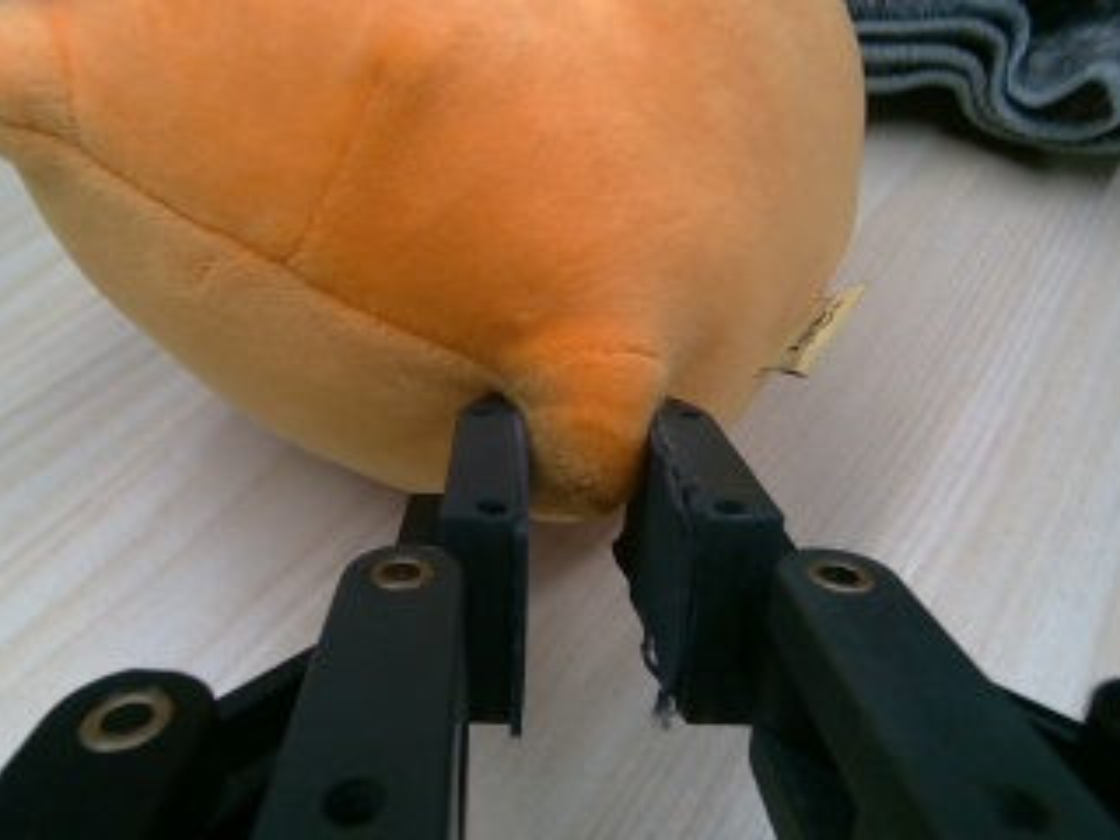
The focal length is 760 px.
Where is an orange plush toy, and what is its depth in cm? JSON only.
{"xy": [418, 204], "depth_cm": 9.9}
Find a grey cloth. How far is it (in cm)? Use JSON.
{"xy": [1072, 75], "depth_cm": 21.2}
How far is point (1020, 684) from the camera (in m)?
0.13
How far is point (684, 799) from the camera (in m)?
0.12
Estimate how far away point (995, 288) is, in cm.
19.7
